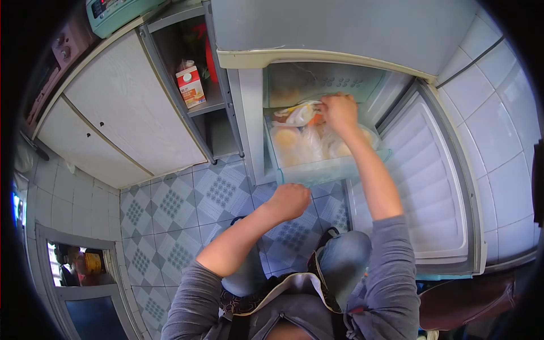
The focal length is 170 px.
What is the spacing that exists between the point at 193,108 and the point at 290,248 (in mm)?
718

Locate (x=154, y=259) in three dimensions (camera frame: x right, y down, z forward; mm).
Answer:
(-659, 410, 681)

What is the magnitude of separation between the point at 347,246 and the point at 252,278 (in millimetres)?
258

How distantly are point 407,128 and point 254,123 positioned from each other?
42.5cm

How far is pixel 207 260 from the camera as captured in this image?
301 millimetres

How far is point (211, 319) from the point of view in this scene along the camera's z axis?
20.7 cm

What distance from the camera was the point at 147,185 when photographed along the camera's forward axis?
806mm

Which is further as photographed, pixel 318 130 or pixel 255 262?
pixel 318 130

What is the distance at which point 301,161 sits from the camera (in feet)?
1.593

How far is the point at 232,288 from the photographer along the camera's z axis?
374mm

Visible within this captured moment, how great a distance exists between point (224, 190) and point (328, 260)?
613mm

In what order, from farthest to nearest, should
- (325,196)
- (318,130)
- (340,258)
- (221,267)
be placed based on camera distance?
(325,196) → (318,130) → (340,258) → (221,267)

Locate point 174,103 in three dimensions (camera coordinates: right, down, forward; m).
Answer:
(-0.331, -0.251, 0.439)

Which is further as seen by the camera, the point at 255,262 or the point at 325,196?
the point at 325,196

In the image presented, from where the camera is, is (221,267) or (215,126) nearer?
(221,267)

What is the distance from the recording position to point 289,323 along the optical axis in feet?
0.668

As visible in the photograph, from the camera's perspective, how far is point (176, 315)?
0.179 metres

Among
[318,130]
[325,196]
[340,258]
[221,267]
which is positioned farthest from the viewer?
[325,196]

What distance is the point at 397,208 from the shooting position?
28.2 centimetres

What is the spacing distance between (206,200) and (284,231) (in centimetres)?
41.7

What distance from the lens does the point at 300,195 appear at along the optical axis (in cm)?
36.0

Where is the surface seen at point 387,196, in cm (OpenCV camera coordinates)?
(20.8, 2.7, 28.9)

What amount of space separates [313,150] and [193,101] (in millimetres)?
420
